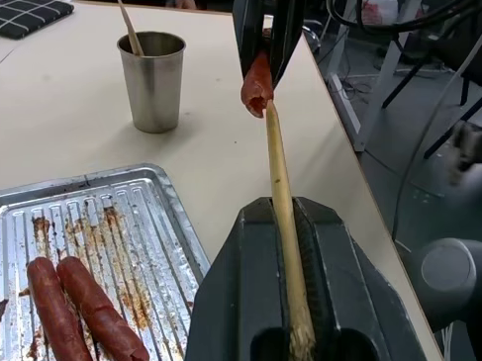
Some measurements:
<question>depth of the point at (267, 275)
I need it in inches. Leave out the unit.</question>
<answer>2.6</answer>
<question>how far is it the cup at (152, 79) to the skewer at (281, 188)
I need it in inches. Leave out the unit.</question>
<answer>11.8</answer>
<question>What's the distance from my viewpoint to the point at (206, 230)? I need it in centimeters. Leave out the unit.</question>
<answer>29.9</answer>
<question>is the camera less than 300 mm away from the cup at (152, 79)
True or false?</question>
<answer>false</answer>
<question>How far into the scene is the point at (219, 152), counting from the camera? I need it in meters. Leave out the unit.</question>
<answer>0.389</answer>
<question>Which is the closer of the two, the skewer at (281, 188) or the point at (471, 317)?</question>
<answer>skewer at (281, 188)</answer>
